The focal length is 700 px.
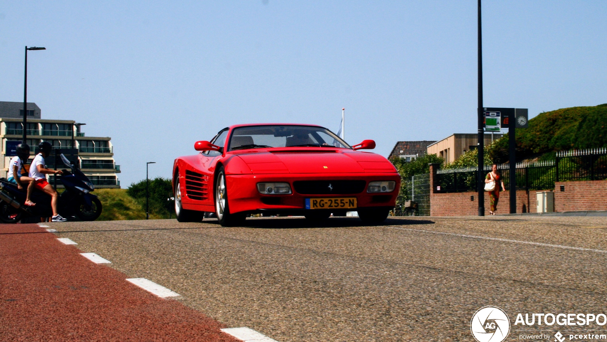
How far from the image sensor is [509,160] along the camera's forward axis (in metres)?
23.0

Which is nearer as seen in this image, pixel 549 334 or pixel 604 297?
pixel 549 334

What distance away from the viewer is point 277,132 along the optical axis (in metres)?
10.3

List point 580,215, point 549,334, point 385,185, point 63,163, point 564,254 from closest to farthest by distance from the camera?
point 549,334
point 564,254
point 385,185
point 63,163
point 580,215

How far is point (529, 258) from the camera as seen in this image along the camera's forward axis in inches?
229

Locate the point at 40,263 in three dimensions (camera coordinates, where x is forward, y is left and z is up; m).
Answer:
(6.04, 2.27, -0.80)

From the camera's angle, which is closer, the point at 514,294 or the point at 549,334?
the point at 549,334

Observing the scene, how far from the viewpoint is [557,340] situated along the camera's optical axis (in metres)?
3.21

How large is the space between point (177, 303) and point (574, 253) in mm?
3681

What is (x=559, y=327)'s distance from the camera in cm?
342

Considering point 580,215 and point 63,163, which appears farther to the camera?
point 580,215

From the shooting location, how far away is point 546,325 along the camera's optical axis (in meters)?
3.47

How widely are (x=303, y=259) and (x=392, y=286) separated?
1.43 meters

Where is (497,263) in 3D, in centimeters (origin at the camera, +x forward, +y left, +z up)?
(557, -155, -74)

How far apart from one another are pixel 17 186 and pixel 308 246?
9745 millimetres

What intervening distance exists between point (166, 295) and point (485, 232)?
4675 millimetres

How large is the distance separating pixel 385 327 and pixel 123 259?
3369 millimetres

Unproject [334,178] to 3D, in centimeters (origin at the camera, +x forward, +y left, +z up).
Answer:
(873, -39, -9)

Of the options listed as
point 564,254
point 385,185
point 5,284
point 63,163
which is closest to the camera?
point 5,284

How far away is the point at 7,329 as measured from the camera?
3.55 metres

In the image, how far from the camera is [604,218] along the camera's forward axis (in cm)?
1268

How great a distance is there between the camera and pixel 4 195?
47.2 feet

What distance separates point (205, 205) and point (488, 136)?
6603 cm
